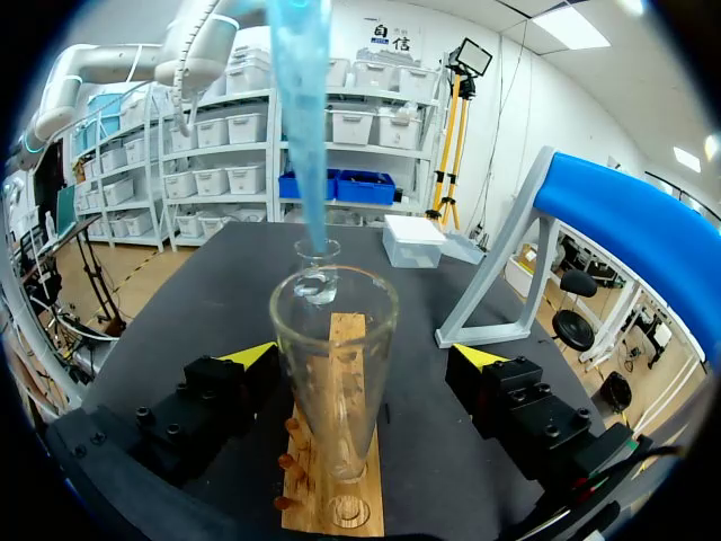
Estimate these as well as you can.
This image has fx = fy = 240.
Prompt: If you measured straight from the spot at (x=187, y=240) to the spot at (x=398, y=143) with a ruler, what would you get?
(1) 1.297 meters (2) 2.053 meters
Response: 2

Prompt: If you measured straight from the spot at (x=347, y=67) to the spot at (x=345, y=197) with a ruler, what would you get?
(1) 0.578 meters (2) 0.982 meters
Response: 2

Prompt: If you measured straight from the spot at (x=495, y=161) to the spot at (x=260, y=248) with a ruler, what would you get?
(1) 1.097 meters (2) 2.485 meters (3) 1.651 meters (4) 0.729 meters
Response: 2

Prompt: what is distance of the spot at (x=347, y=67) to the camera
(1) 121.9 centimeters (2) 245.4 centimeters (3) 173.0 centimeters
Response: 1

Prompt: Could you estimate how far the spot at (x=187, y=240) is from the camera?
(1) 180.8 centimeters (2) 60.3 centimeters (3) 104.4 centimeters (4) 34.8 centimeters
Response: 1

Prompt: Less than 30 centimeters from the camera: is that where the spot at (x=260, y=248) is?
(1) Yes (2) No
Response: 2

